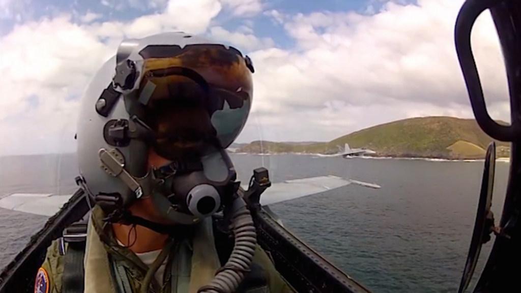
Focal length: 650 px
* **distance between the tinted visor @ (x=190, y=112) and the gray flight helmet @ (x=117, y=107):** 5.2 inches
* **the tinted visor z distance from camera:** 42.5 inches
* **the gray flight helmet depth from viewpoint:** 43.8 inches
